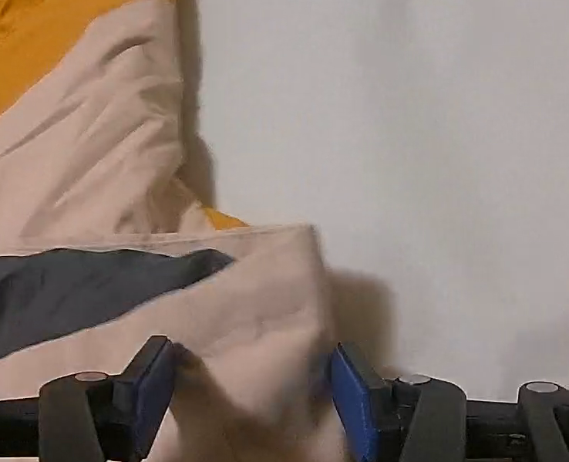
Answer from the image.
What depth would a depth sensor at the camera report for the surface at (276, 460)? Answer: Depth: 136mm.
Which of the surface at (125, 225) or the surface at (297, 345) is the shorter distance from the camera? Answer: The surface at (297, 345), it seems.
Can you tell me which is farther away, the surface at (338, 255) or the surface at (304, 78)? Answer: The surface at (304, 78) sits farther back.
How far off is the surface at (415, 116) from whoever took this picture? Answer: 240mm or so.
